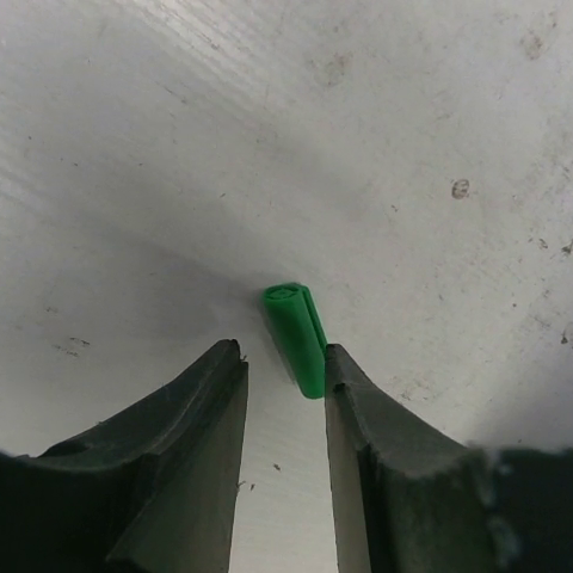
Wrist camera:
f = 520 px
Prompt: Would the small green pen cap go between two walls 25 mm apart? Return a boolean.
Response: True

